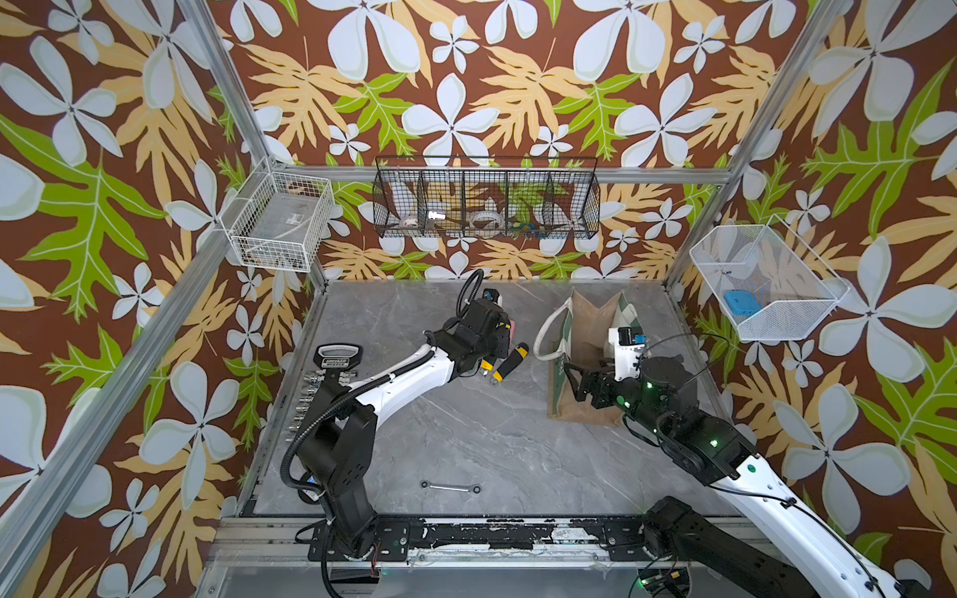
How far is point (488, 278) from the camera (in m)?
1.261
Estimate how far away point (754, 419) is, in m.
0.888
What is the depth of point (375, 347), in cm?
106.9
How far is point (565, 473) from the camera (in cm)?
84.8
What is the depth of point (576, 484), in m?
0.832
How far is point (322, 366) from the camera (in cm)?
100.6
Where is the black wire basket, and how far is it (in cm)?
(516, 196), 97.9 cm
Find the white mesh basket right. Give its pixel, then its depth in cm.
(769, 284), 83.3 cm
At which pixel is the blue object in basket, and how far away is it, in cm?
(741, 303), 81.8 cm
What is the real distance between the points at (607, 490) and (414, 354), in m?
0.563
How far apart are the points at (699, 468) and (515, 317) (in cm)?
69.9
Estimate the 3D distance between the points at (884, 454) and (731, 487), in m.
0.351
